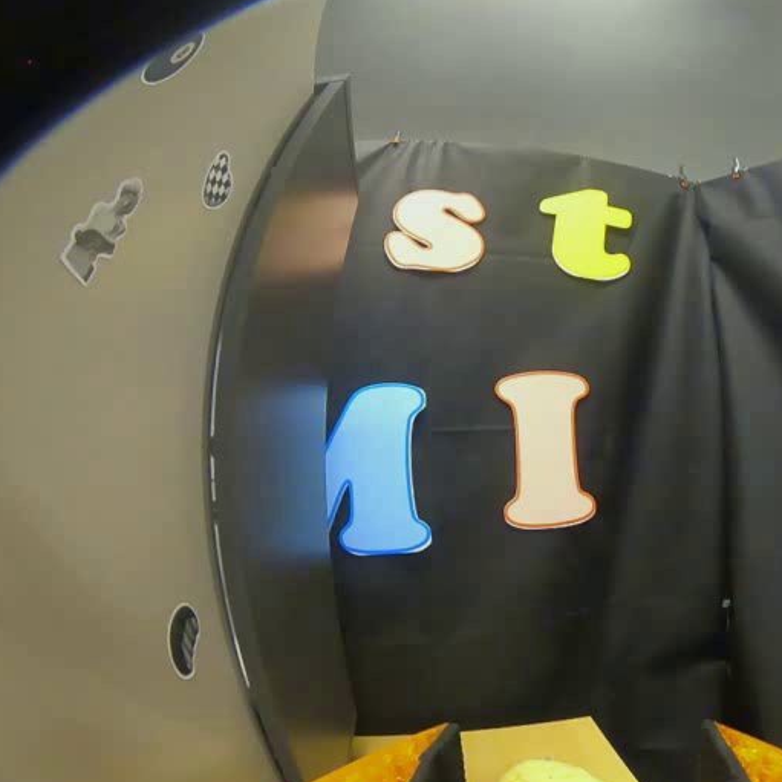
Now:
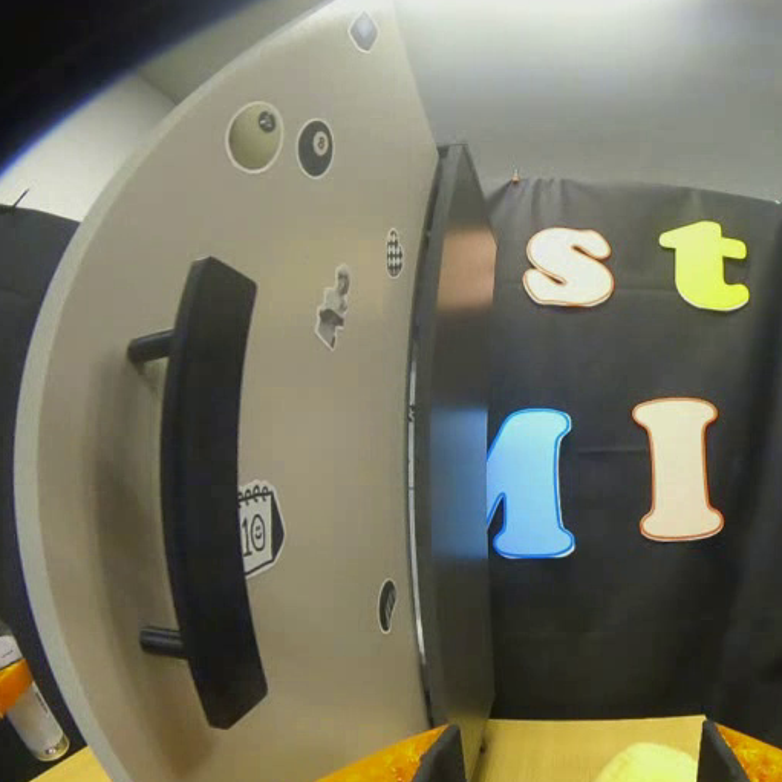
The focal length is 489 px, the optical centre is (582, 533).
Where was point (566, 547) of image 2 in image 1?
[422, 540]
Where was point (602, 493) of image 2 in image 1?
[460, 478]
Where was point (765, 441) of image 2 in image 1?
[641, 419]
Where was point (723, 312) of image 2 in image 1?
[600, 282]
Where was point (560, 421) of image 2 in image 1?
[414, 397]
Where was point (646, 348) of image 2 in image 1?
[514, 318]
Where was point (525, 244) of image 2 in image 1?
[392, 205]
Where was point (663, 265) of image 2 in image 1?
[540, 231]
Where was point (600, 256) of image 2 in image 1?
[473, 220]
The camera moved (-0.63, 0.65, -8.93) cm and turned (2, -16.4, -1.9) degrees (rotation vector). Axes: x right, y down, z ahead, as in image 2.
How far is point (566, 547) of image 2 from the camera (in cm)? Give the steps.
Same point in image 1: (422, 540)
Lens distortion: small
Without the rotation = (422, 540) rotated by (-2, 16.4, 1.9) degrees = (567, 554)
Parallax in y = 554 - 547 = 7 px, too small to triangulate
Estimated depth ~ 83.2 cm
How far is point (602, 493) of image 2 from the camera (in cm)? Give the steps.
Same point in image 1: (460, 478)
Lens distortion: too large to triangulate
Estimated depth ~ 84.8 cm
